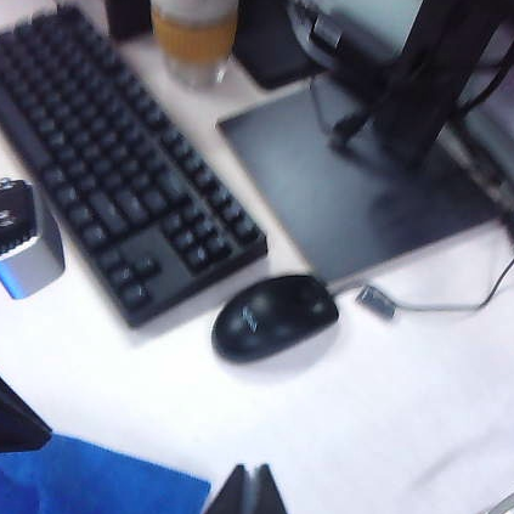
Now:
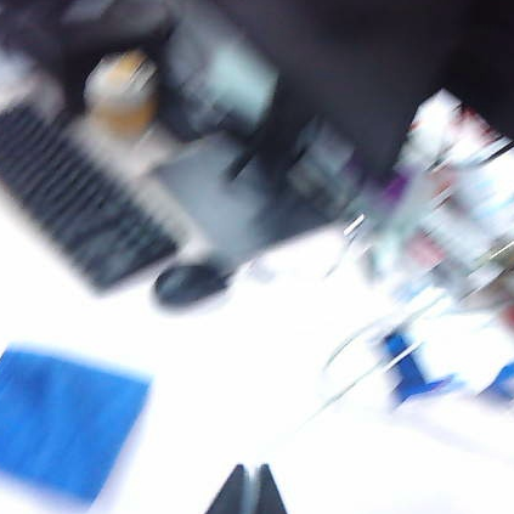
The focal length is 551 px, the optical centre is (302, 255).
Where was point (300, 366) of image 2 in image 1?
[436, 474]
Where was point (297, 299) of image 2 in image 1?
[429, 351]
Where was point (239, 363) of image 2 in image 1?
[341, 464]
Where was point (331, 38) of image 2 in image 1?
out of view
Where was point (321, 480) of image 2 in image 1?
out of view
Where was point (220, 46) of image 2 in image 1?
out of view
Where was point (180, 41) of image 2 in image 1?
out of view
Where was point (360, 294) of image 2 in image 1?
out of view
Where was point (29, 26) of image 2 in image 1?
out of view
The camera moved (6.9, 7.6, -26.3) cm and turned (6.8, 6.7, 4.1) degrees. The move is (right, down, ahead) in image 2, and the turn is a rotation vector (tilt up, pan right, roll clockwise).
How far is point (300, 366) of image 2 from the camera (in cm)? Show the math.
Match in image 1: (436, 474)
Lens distortion: small
Corrected for the turn = (436, 474) rotated by (-6.8, -6.7, -4.1) degrees = (393, 539)
Disparity in y = 539 - 366 = 173 px
Pixels from centre = 539 - 255 = 284 px
Depth = (focal length * move down - pixels from centre * move ahead) / disparity = (551 * 7.6 - 284 * (-26.3)) / 173 = (4187.6 - (-7469.2)) / 173 = 11656.8 / 173 = 67.4 cm
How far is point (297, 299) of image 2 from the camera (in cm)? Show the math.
Match in image 1: (429, 351)
Lens distortion: small
Corrected for the turn = (429, 351) rotated by (-6.8, -6.7, -4.1) degrees = (374, 410)
Disparity in y = 410 - 299 = 111 px
Pixels from centre = 410 - 255 = 155 px
Depth = (focal length * move down - pixels from centre * move ahead) / disparity = (551 * 7.6 - 155 * (-26.3)) / 111 = (4187.6 - (-4076.5)) / 111 = 8264.1 / 111 = 74.5 cm
